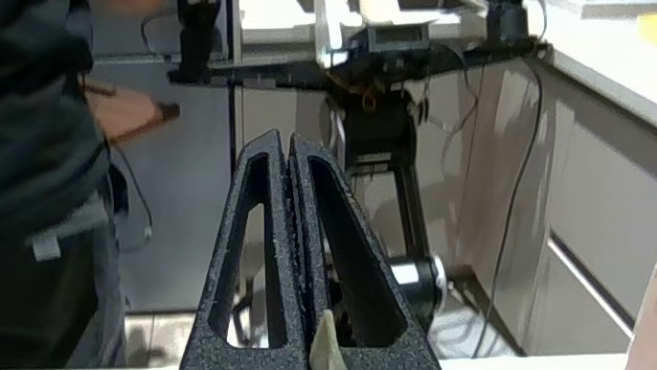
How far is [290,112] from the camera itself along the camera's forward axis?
161.6 centimetres

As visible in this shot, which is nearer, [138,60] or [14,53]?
[14,53]

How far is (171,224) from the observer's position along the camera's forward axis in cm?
165.7

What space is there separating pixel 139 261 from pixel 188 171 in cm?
29.9

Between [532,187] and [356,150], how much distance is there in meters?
0.466

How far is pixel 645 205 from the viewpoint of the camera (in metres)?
1.114

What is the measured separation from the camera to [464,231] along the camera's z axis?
182.8 cm

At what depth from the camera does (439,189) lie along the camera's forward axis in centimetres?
176.8

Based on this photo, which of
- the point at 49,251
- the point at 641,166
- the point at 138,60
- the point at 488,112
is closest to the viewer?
the point at 49,251

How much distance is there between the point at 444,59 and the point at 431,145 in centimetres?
49.6

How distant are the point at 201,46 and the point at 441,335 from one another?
2.914 feet

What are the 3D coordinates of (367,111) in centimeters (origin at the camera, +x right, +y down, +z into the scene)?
(6.9, -14.1, 122.9)

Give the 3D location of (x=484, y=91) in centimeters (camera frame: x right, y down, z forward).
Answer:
(38.4, -23.6, 165.6)

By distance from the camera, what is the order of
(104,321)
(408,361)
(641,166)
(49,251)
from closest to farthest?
(408,361), (49,251), (104,321), (641,166)

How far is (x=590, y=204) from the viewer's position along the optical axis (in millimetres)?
1264

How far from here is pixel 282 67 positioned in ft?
3.951

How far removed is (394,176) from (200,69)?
1.469ft

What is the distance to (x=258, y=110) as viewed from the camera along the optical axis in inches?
62.93

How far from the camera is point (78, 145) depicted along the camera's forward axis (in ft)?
1.815

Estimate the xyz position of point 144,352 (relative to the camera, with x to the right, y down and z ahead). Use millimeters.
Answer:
(-493, 448, 1612)

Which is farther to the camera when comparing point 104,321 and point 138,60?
point 138,60

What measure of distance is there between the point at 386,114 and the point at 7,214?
33.48 inches

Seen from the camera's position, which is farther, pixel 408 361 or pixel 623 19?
pixel 623 19
